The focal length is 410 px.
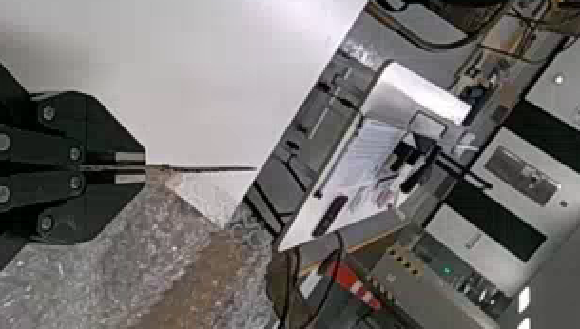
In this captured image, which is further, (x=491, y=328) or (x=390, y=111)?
(x=491, y=328)

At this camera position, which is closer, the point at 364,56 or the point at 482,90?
the point at 364,56

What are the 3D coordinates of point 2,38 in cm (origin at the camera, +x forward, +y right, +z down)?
(25.9, -17.5, -7.7)

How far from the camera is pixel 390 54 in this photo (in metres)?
3.005

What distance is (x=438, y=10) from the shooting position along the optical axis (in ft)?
3.987

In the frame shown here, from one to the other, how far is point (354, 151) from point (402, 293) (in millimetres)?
7254

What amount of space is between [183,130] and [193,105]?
29 mm

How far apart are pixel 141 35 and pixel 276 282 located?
1.882 metres

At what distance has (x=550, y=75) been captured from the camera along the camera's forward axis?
8063 mm

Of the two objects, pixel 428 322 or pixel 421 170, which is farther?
pixel 428 322

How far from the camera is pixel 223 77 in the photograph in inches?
16.15

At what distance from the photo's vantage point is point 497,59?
4329mm

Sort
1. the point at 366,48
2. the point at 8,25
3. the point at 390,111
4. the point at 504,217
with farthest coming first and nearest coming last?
the point at 504,217 > the point at 366,48 > the point at 390,111 > the point at 8,25

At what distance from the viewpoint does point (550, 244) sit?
8.068 meters

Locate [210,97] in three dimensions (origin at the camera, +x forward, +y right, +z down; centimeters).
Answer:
(41.5, -7.9, -6.6)

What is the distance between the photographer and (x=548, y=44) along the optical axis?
779.6 cm

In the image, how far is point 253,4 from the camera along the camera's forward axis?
381 mm

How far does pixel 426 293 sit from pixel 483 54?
15.781 ft

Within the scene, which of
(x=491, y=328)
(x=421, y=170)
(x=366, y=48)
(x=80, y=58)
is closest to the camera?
(x=80, y=58)

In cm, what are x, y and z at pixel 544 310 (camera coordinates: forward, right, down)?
(614.9, 397.0, 228.7)

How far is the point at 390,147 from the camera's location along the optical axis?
1304 millimetres

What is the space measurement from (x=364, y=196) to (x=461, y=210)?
8500mm

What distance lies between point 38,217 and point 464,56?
470.3cm
